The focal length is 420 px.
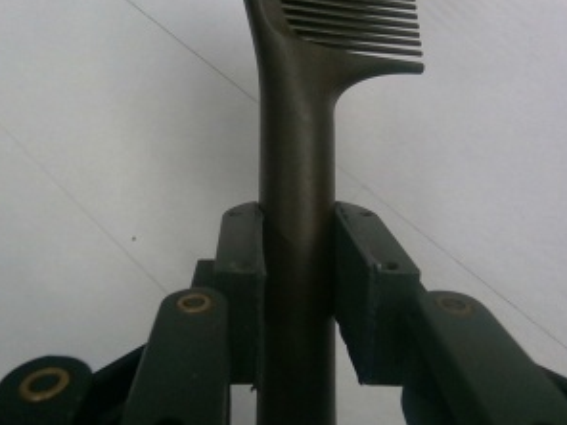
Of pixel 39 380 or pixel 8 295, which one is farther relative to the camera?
pixel 8 295

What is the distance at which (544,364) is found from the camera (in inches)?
6.62

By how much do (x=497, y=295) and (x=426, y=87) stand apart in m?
0.10

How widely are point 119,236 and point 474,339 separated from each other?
148 millimetres

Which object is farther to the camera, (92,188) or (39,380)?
(92,188)

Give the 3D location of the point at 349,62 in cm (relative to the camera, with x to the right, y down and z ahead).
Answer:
(1.4, -3.2, 9.1)

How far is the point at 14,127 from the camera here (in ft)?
0.61

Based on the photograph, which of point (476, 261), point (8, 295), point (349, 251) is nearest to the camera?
point (349, 251)

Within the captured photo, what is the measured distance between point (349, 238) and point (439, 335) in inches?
1.05

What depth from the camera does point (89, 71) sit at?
0.658ft

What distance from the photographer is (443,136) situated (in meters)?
0.20

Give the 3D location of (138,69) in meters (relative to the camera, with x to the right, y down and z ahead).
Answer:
(-0.072, -0.071, 0.203)

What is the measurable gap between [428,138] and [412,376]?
15.3cm

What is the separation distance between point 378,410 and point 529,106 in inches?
6.39

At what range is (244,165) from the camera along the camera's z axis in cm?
18.9

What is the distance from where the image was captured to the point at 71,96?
7.67 inches

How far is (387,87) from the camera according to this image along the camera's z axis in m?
0.21

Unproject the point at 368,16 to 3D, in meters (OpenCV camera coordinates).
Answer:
(0.019, -0.044, 0.096)

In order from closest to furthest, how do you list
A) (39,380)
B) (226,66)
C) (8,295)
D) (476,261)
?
(39,380) → (8,295) → (476,261) → (226,66)

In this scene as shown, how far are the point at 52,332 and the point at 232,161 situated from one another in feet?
0.34

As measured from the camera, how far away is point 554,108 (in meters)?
0.21

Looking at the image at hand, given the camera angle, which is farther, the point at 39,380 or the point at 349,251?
the point at 349,251

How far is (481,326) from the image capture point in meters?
0.07
